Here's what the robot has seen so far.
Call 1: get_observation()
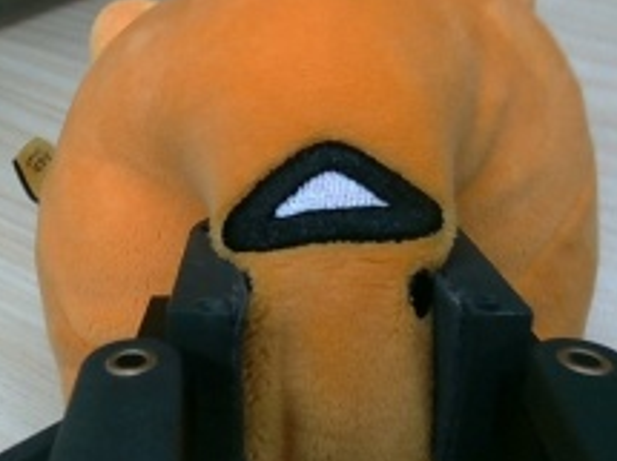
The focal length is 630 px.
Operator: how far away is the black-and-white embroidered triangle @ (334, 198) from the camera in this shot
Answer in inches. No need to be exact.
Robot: 3 in.
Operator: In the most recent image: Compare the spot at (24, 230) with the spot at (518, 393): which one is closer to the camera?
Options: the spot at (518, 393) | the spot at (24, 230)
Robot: the spot at (518, 393)
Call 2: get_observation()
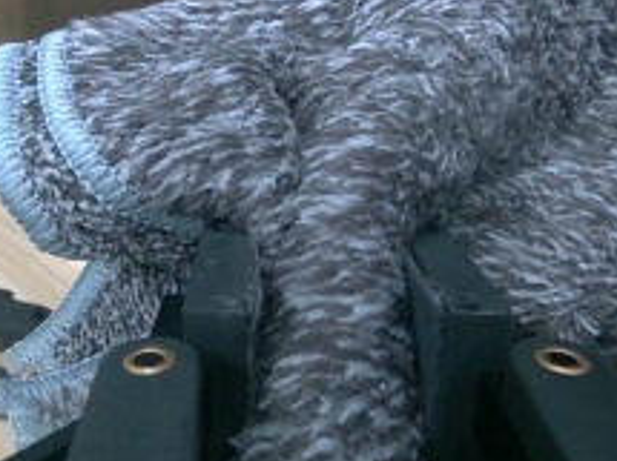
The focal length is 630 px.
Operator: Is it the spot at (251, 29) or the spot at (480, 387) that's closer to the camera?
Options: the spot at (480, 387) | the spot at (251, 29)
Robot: the spot at (480, 387)
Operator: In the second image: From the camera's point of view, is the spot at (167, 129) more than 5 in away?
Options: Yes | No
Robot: No
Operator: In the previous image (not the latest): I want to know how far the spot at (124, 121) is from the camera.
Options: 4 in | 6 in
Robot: 4 in
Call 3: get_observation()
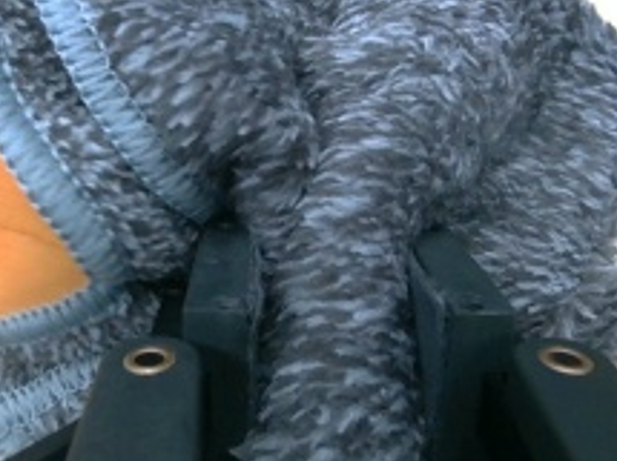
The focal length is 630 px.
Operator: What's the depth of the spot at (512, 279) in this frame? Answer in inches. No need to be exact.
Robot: 4 in.
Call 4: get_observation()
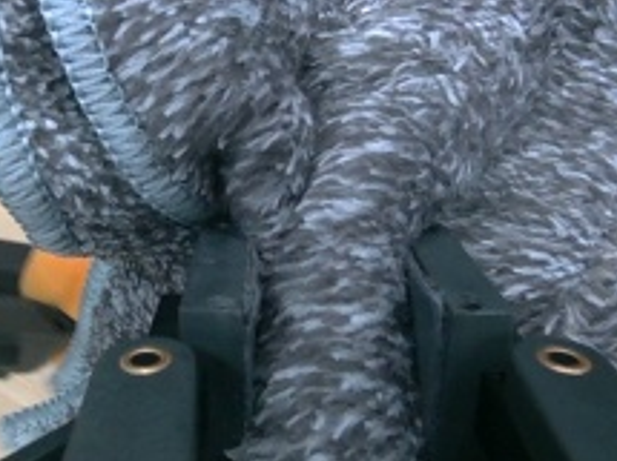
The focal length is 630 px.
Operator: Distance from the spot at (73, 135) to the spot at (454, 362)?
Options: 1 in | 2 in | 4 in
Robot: 2 in
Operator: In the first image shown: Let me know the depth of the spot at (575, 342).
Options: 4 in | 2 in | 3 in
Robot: 3 in
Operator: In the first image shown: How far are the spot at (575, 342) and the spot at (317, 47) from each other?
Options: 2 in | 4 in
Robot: 2 in
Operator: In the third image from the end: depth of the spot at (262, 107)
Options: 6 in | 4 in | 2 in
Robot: 4 in
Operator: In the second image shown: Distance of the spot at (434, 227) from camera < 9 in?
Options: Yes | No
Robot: Yes
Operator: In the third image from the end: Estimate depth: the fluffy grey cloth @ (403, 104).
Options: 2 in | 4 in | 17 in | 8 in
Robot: 4 in
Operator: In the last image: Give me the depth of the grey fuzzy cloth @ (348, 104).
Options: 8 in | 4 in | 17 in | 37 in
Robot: 4 in
